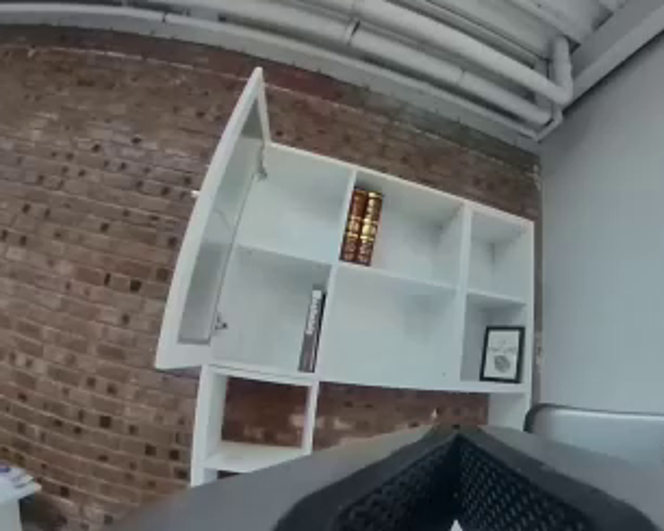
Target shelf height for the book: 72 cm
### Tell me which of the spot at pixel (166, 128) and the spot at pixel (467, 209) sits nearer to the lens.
The spot at pixel (467, 209)

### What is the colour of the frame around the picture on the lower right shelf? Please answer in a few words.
The frame is black.

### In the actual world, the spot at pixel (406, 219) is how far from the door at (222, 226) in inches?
28.5 inches

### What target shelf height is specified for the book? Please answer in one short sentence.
The specified target shelf height is 72 cm.

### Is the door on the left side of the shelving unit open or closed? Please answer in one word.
Open

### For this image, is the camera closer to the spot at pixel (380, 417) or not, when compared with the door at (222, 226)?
No

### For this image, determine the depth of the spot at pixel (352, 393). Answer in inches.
46.0 inches

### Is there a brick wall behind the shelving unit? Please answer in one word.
Yes

